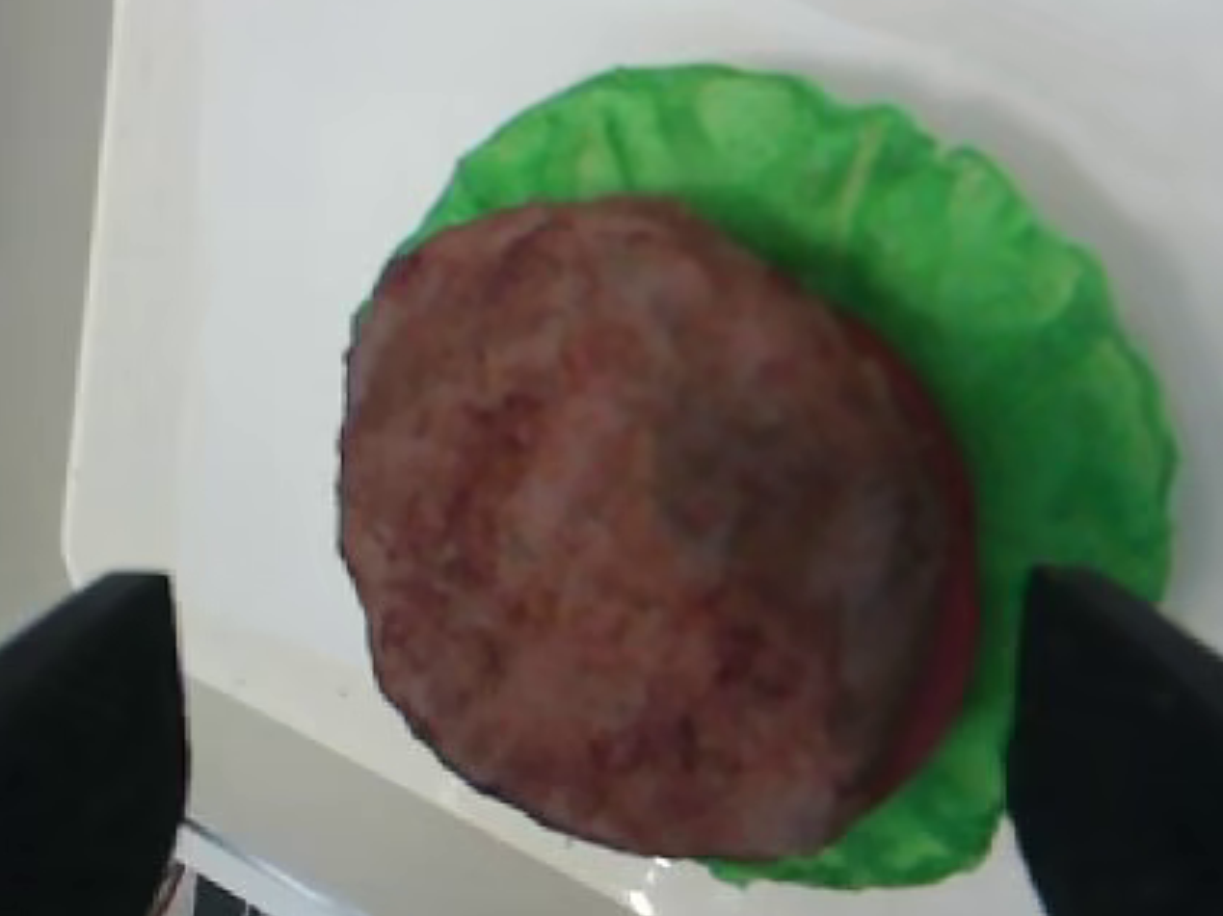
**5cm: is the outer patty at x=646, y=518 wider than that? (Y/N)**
Y

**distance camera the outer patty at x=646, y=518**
16.3cm

